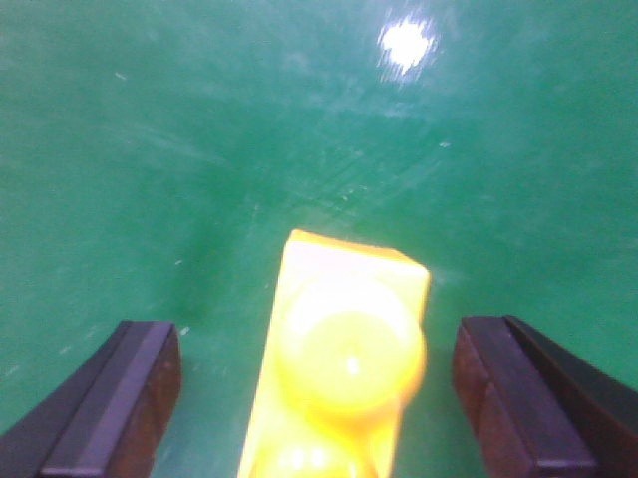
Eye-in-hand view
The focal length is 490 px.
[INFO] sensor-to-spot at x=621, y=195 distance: 14.7 cm
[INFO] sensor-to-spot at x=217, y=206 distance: 15.5 cm
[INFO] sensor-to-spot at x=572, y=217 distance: 15.3 cm
